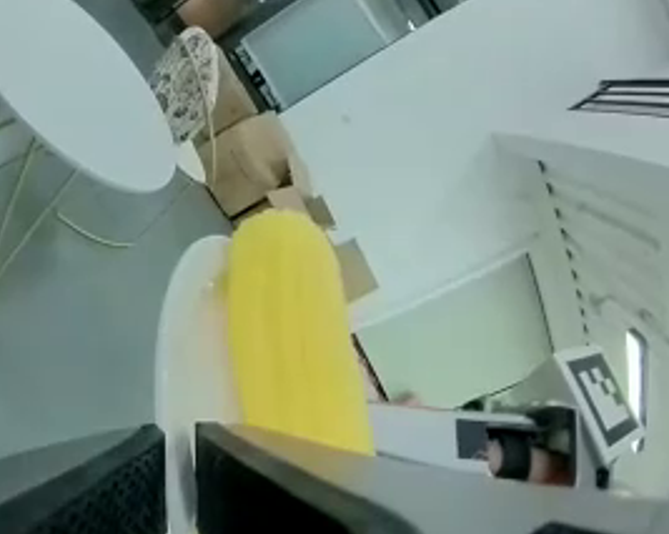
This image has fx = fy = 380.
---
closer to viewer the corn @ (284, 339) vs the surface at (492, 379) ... The corn @ (284, 339).
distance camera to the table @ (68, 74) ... 45.5 centimetres.
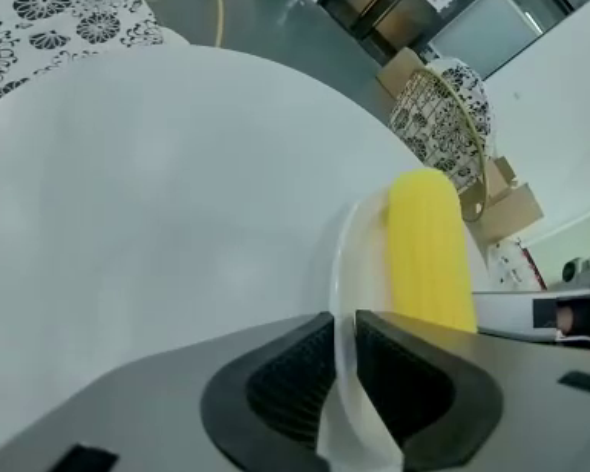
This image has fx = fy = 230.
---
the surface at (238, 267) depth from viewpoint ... 11.5 centimetres.
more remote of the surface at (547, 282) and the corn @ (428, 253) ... The surface at (547, 282).
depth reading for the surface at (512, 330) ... 11.1 centimetres.
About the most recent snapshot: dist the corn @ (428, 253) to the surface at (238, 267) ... 10.7 centimetres.
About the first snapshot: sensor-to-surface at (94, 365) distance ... 100.2 centimetres.
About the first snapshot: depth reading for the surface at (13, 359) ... 72.1 centimetres.
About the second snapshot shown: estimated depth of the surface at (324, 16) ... 229.6 centimetres.
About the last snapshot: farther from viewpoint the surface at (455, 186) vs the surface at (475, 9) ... The surface at (475, 9).
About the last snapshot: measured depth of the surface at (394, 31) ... 222.5 centimetres.
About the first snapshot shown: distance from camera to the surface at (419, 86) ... 355.4 centimetres.
